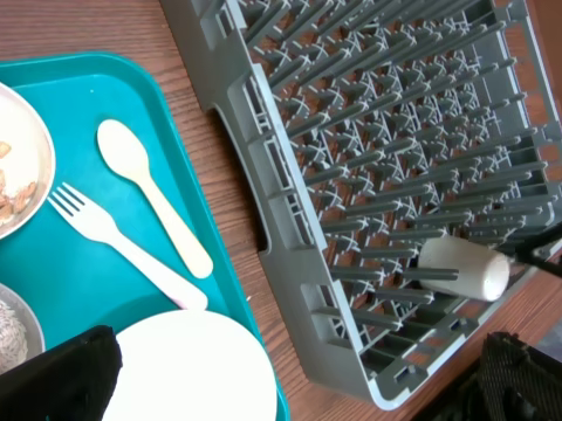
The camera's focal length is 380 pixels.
range to point (x=315, y=153):
16.5 in
point (x=443, y=372) depth from viewpoint:
20.0 in
point (x=310, y=172) camera distance:
16.9 in
deeper object, point (x=423, y=96) vs point (x=275, y=344):
point (x=423, y=96)
depth of point (x=244, y=185):
15.8 in
point (x=534, y=291) depth (from camera):
25.5 in
d(point (x=534, y=291), point (x=443, y=372)):
11.0 in
